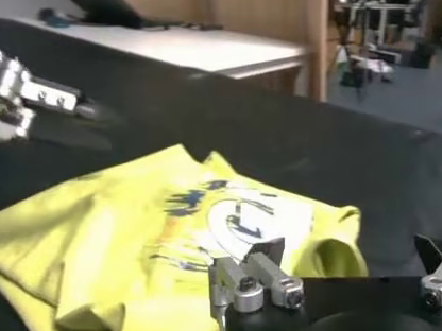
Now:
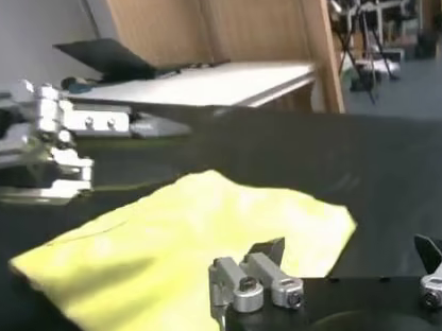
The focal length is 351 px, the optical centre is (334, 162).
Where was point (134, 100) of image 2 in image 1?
[113, 46]
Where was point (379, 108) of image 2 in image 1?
[363, 106]
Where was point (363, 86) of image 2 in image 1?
[354, 82]
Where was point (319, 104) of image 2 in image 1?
[302, 90]
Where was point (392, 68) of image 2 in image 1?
[385, 70]
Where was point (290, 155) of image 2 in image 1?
[255, 131]
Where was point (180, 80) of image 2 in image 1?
[166, 36]
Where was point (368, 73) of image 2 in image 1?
[360, 70]
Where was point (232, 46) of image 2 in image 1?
[227, 13]
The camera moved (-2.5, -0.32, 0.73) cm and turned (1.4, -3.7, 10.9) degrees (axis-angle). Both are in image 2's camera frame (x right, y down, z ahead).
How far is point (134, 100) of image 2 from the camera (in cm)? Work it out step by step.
Match in image 1: (113, 46)
Lens distortion: small
With the camera's turn undone = (113, 46) rotated by (-1.4, 3.7, -10.9) degrees = (129, 99)
Shift in x = 129 - 134 = -5 px, too small to triangulate
Depth ~ 117.9 cm
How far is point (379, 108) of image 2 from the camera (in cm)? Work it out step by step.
Match in image 1: (363, 106)
Lens distortion: small
With the camera's turn undone = (363, 106) rotated by (-1.4, 3.7, -10.9) degrees = (375, 108)
Shift in x = 375 - 379 = -4 px, too small to triangulate
Depth ~ 331.2 cm
